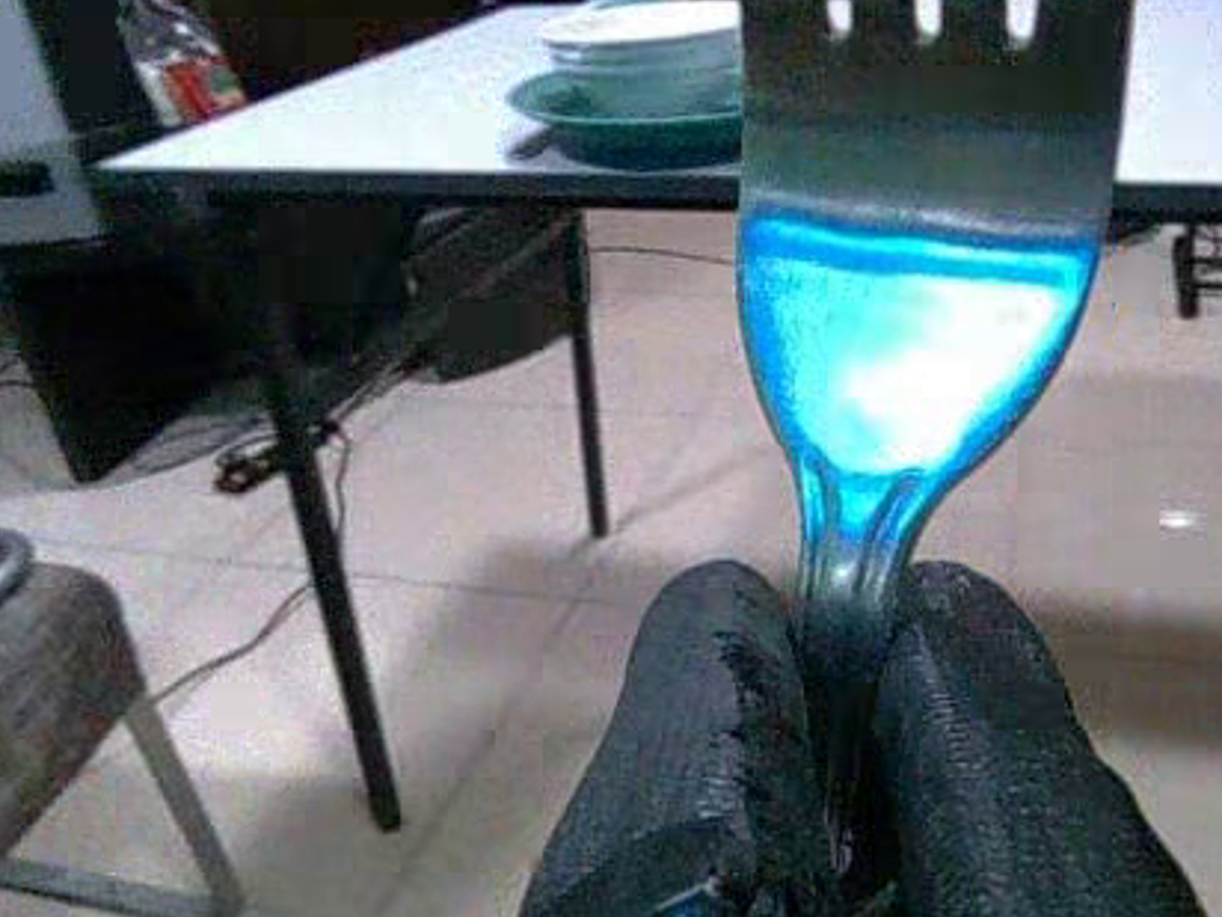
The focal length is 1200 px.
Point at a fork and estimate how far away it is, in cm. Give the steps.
Position in the image: (926, 170)
Edges: (742, 329), (1075, 329)
Size in the image = 1075 - 742 = 333 px
Actual size ≈ 3.0 cm
Distance = focal length * actual size / size in the image = 1200 * 3.0 / 333 = 10.8 cm
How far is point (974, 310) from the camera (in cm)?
10.6
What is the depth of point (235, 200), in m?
0.853
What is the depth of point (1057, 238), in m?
0.106
